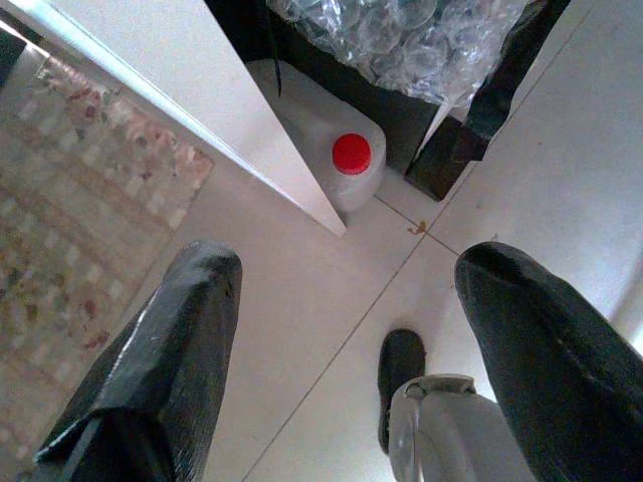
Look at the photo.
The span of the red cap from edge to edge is 0.04 metres.
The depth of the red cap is 0.45 metres.
